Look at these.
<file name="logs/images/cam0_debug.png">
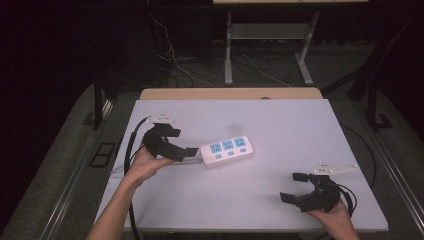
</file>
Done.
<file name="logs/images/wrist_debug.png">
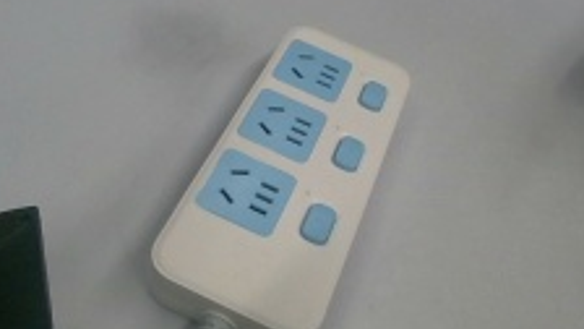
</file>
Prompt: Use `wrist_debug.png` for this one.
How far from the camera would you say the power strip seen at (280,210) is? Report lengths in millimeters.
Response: 236

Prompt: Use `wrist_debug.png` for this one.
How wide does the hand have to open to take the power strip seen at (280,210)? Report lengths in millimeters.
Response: 70

